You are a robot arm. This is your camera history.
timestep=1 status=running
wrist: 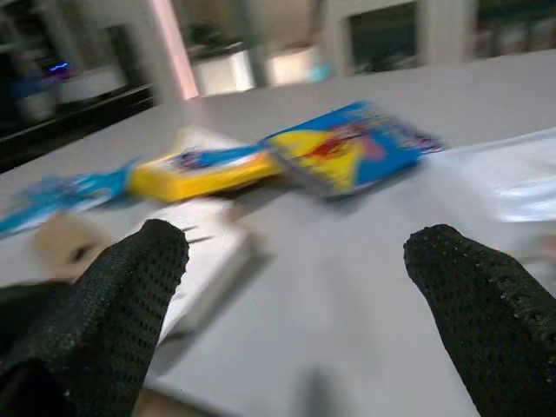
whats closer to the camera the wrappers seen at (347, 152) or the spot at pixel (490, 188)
the spot at pixel (490, 188)

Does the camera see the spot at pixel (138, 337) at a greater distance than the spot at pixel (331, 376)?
no

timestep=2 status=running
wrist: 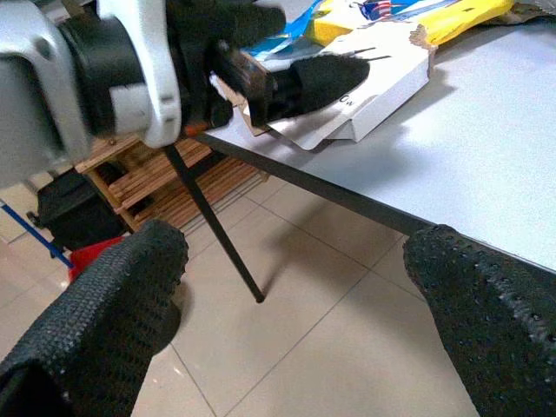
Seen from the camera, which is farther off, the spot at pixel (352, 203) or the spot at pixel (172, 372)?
the spot at pixel (172, 372)

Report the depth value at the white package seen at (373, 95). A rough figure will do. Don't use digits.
eight inches

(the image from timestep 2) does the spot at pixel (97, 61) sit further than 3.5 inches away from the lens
yes

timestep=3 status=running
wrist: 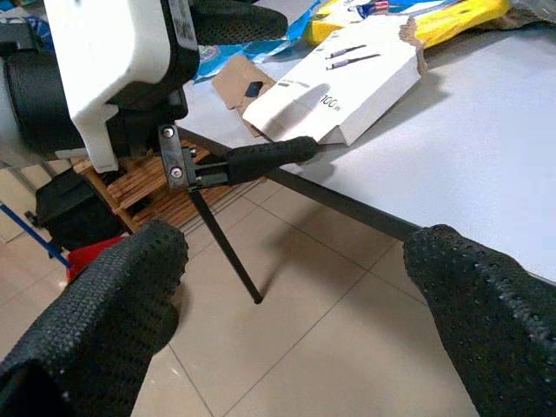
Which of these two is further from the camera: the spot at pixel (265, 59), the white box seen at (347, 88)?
the spot at pixel (265, 59)

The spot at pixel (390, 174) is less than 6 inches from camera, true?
no

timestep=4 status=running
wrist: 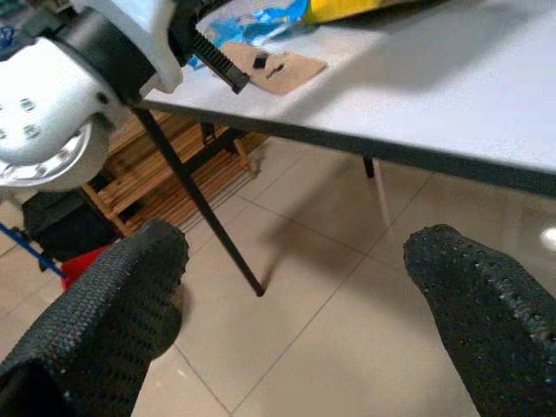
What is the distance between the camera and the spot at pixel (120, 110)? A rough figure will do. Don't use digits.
seven inches

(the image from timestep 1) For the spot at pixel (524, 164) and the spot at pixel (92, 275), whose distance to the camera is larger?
the spot at pixel (524, 164)

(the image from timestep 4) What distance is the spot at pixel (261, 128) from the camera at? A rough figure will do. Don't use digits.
eleven inches

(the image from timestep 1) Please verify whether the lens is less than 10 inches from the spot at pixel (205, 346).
yes

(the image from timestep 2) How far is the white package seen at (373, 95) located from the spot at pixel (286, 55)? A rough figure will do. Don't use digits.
eight inches

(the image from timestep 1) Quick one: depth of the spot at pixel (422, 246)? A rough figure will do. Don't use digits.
four inches

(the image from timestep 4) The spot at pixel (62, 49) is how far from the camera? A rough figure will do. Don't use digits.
six inches

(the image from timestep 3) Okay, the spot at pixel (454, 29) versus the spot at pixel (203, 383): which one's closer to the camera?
the spot at pixel (454, 29)

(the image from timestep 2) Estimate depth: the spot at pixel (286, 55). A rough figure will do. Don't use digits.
sixteen inches

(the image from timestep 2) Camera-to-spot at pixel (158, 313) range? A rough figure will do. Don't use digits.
three inches

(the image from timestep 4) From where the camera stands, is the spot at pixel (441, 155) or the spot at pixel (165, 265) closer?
the spot at pixel (165, 265)

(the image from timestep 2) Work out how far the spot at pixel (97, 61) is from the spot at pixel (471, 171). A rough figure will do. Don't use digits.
seven inches

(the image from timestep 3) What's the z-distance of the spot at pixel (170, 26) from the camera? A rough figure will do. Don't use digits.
four inches

